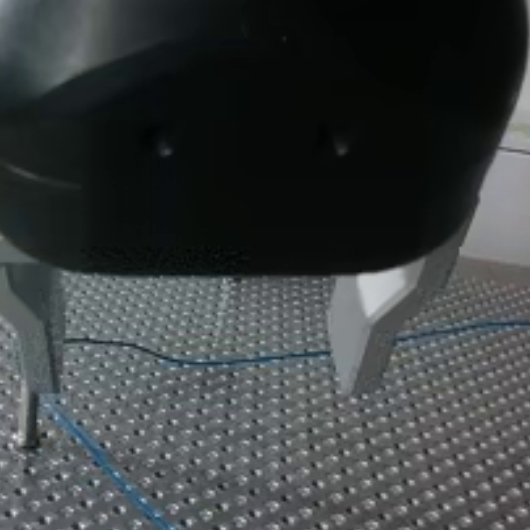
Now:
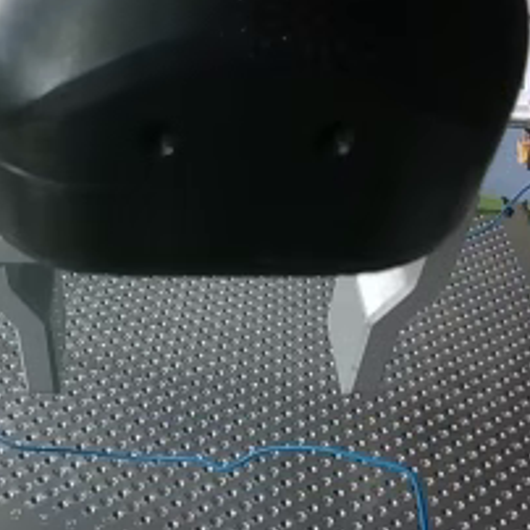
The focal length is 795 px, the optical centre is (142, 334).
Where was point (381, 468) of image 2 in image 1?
out of view
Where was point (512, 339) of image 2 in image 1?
out of view
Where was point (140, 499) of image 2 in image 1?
out of view
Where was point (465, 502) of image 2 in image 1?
out of view
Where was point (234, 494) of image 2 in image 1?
out of view
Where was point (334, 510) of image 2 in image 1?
out of view
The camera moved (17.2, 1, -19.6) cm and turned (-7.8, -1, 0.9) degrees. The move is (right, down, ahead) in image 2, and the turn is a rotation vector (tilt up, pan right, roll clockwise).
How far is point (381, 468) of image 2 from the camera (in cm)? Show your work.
Same point in image 1: out of view, so can't triangulate
Estimated depth ≈ 63.0 cm
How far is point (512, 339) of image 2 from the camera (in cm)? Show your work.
Same point in image 1: out of view, so can't triangulate
Estimated depth ≈ 79.5 cm
